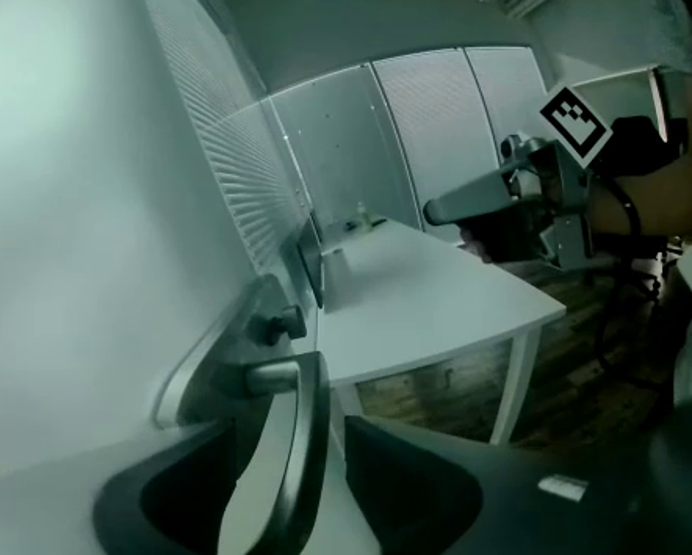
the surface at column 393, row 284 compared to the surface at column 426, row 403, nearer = the surface at column 393, row 284
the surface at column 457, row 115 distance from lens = 2398 millimetres
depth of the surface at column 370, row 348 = 526 millimetres
